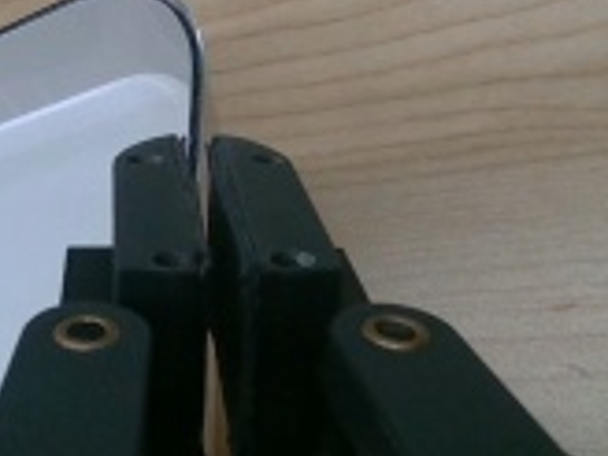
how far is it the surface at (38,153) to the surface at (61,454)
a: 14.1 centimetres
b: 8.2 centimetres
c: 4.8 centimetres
a: 14.1 centimetres
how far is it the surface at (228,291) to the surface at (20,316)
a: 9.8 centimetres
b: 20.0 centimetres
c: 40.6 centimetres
a: 9.8 centimetres
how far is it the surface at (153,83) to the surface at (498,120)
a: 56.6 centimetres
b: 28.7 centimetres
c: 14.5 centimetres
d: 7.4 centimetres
d: 7.4 centimetres
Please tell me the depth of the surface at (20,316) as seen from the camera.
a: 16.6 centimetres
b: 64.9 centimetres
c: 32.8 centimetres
a: 16.6 centimetres
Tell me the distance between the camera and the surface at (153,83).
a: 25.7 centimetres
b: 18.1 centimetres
b: 18.1 centimetres
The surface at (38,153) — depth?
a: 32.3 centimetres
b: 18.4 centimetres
b: 18.4 centimetres
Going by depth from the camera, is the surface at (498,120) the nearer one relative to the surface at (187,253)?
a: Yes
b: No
b: No
